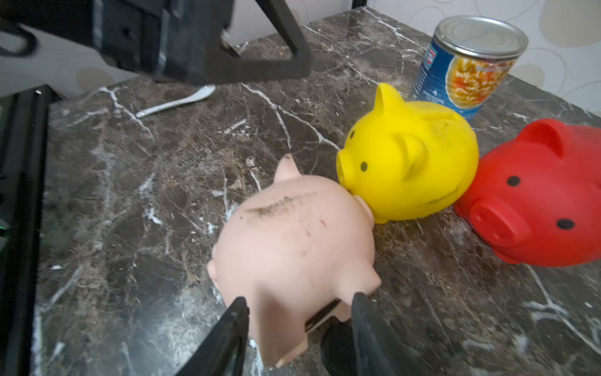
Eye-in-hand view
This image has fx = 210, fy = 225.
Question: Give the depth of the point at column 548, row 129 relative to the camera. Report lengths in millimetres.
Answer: 145 mm

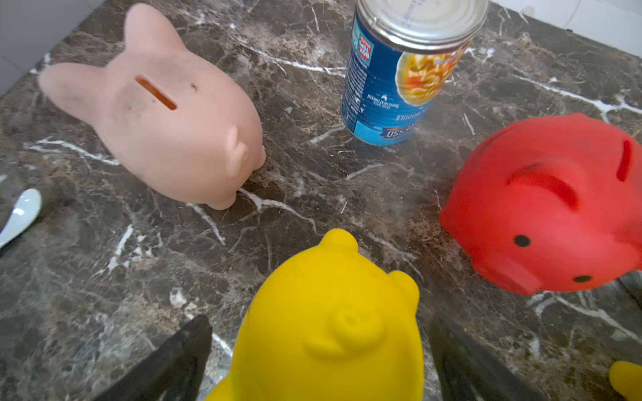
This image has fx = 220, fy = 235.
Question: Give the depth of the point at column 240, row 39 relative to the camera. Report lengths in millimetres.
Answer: 277 mm

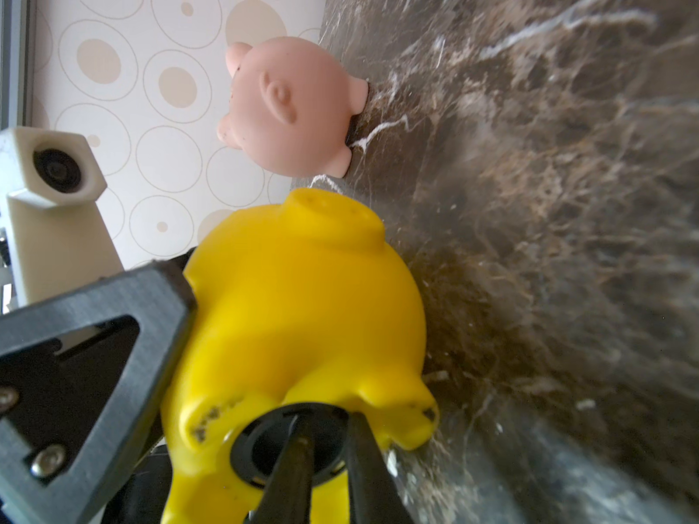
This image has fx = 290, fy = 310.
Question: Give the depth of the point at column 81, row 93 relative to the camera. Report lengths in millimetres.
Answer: 437 mm

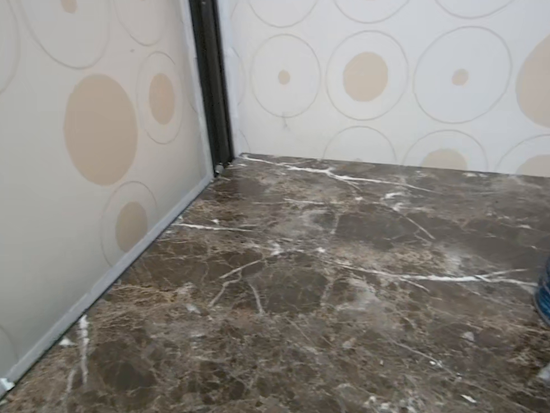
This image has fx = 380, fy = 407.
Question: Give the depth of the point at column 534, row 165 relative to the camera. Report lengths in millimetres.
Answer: 501 mm

